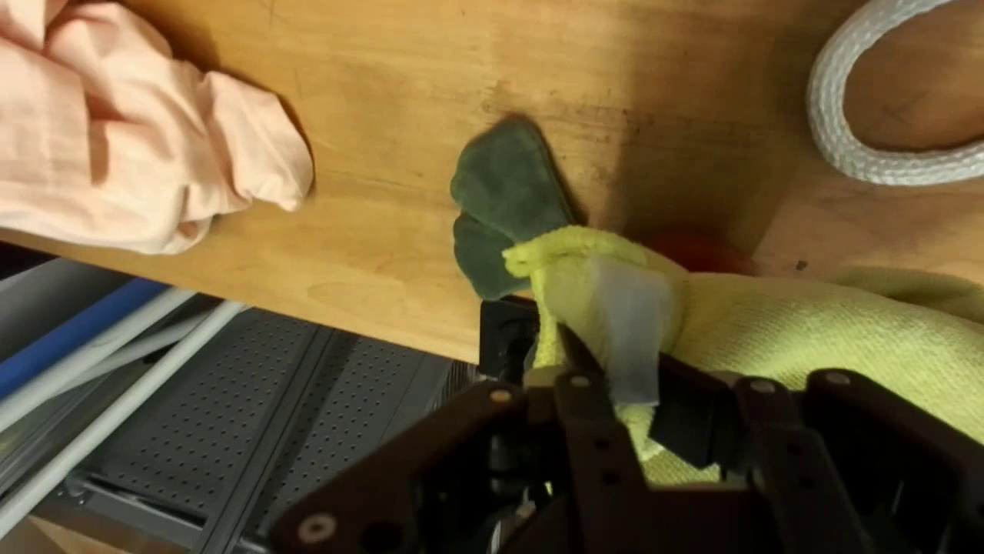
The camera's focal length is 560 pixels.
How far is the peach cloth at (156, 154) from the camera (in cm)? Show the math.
True size ≈ 13.2 cm
Endpoints: (156, 31), (156, 254)
Size in pixels = 254 - 31 = 223 px
Distance from the camera = focal length × true size / size in pixels = 560 × 13.2 / 223 = 33.1 cm
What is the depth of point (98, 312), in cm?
114.0
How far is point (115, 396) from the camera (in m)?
0.983
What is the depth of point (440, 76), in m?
0.291
